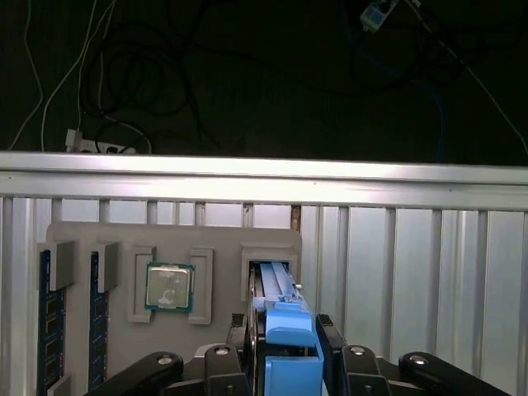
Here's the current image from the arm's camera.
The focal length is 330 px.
1. Is the width of the square silver processor chip above 0.021m?
Yes.
2. how far away is the disk from the camera in this shot
(Unit: m) Digits only.
0.172
3. What is the direct line distance between the disk near column 279, row 285 and the pale grey moulded fixture tray near column 223, row 235, in m? Digits only.
0.100
